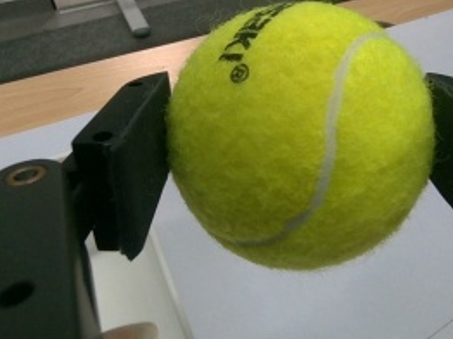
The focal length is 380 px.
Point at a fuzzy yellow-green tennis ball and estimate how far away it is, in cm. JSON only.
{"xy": [299, 123], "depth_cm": 7.8}
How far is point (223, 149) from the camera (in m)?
0.084
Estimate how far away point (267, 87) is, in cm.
8.0
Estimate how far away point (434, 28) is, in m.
0.513
